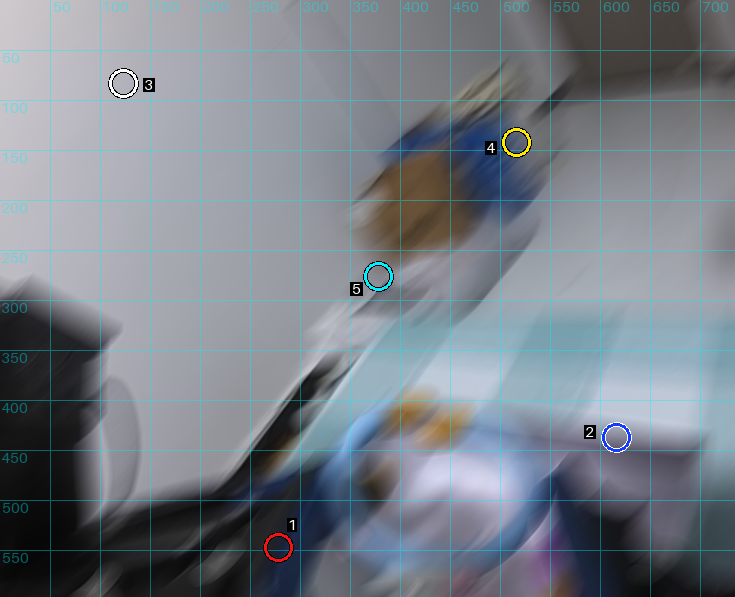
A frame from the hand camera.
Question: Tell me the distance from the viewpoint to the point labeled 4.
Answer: 135.8 centimeters

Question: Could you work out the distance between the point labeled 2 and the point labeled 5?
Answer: 110.7 centimeters

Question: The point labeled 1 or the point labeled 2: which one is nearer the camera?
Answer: The point labeled 1

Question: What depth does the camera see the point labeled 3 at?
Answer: 85.3 centimeters

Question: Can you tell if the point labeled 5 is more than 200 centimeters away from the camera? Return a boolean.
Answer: False

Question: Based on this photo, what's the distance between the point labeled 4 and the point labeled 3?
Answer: 117.1 centimeters

